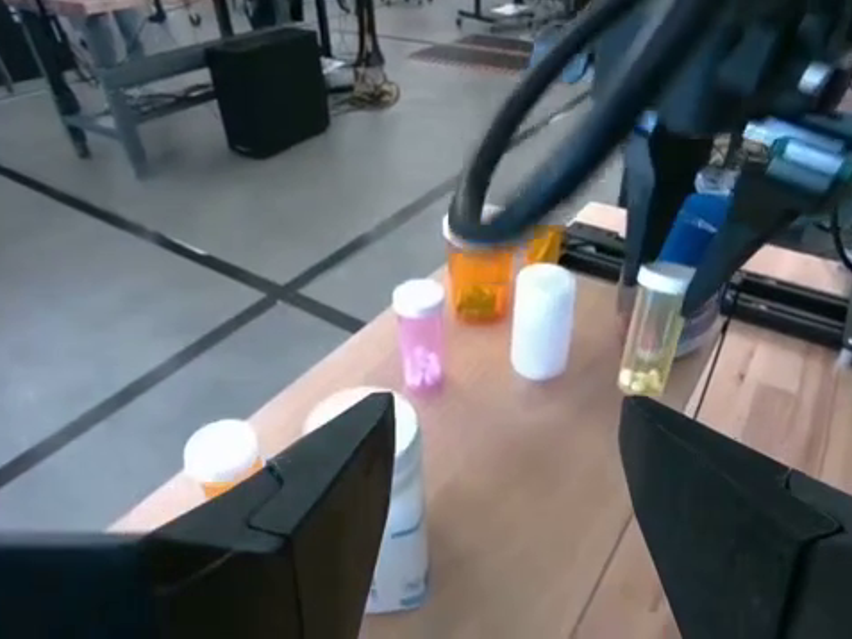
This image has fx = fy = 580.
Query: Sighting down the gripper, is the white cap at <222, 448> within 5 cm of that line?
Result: No
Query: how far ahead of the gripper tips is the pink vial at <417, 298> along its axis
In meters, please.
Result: 0.189 m
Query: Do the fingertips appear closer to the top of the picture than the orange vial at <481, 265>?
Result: No
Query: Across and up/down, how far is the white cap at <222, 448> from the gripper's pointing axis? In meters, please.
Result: 0.104 m left; 0.065 m down
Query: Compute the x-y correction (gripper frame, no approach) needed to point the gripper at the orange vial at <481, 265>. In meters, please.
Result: 0.002 m left; 0.033 m down
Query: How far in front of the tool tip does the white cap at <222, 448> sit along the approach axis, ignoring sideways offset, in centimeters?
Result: 9.3 cm
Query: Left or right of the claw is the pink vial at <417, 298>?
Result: Left
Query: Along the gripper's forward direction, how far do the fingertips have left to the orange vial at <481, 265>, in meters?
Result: 0.250 m
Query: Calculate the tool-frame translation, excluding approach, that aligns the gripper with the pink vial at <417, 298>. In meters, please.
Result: 0.036 m left; 0.035 m down
